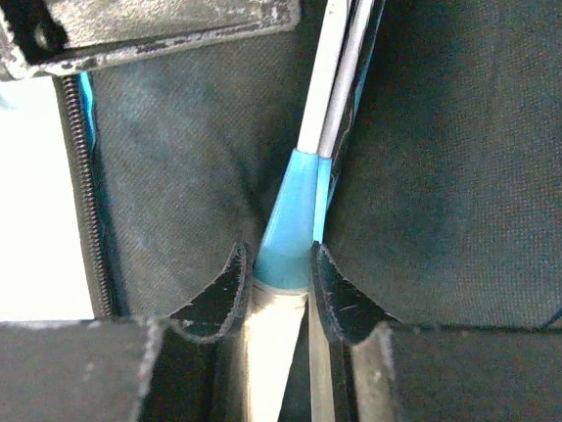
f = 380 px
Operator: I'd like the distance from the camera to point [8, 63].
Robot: Close to 103mm.
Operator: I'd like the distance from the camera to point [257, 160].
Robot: Close to 154mm.
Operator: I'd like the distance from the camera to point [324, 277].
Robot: Close to 105mm.
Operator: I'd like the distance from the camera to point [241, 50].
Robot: Close to 130mm.
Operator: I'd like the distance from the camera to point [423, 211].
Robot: Close to 157mm.
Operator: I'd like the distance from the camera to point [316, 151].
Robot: Close to 131mm.
